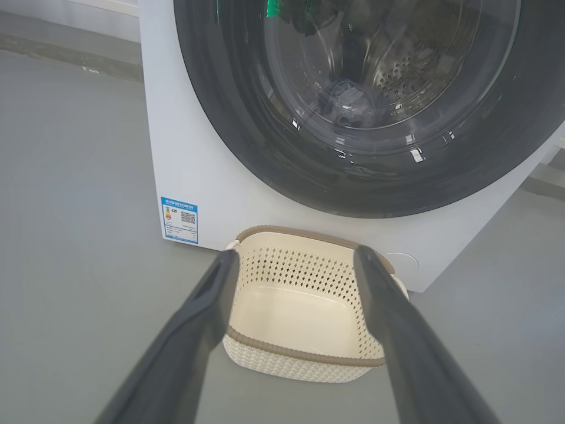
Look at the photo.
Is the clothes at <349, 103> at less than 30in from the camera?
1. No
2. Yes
2
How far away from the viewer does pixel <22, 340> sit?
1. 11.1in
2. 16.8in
2
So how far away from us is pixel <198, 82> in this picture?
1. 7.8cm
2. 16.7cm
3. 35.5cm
3
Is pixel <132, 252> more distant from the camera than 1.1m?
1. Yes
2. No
2
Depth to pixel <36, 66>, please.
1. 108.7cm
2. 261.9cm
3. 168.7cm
1
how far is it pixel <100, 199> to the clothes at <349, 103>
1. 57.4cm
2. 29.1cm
1
